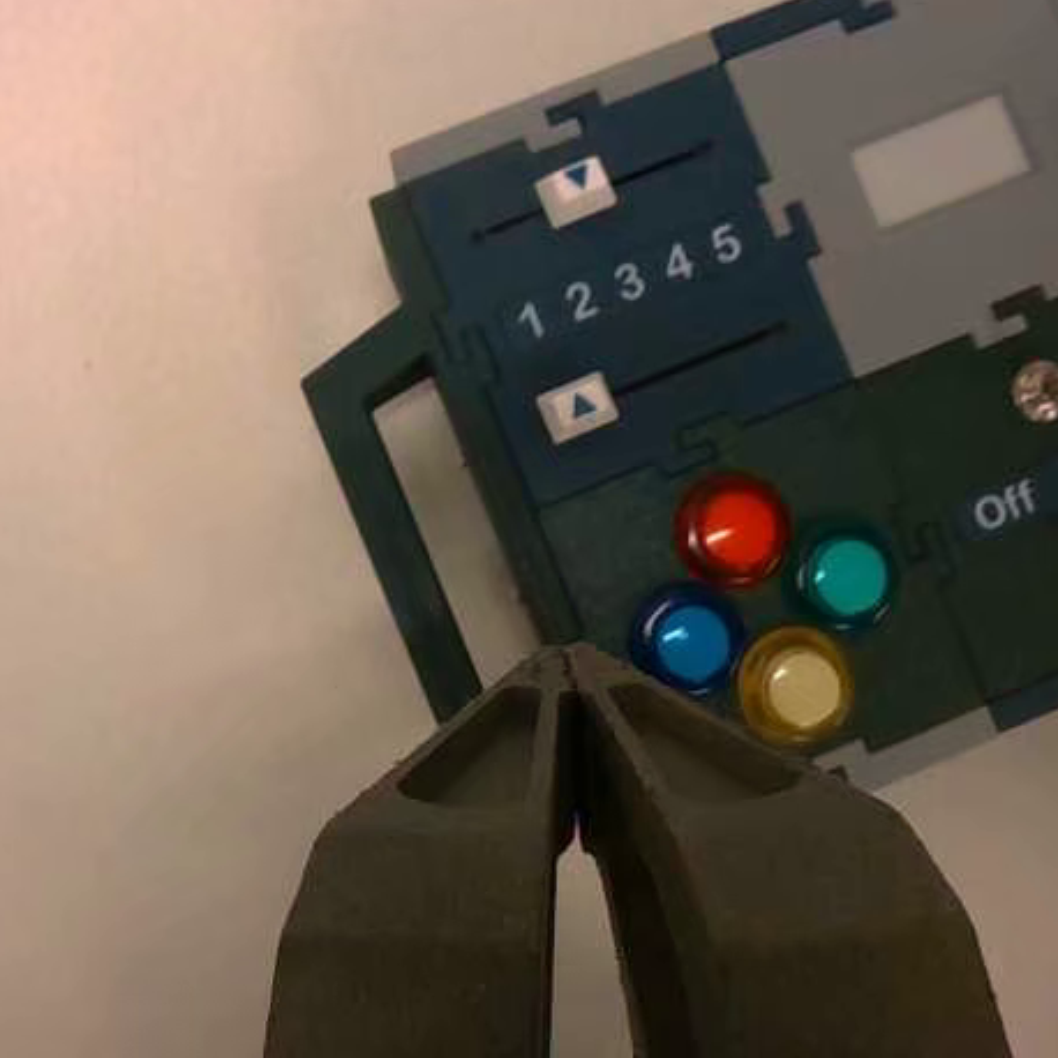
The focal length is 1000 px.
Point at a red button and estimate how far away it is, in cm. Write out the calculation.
Pixel: (731, 525)
Opposite edges: (677, 530), (788, 530)
Size in the image = 788 - 677 = 111 px
Physical size ~ 3.0 cm
Distance = focal length * physical size / size in the image = 1000 * 3.0 / 111 = 27.0 cm
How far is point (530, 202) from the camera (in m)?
0.280
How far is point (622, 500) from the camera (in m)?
0.279
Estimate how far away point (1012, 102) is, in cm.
28.8
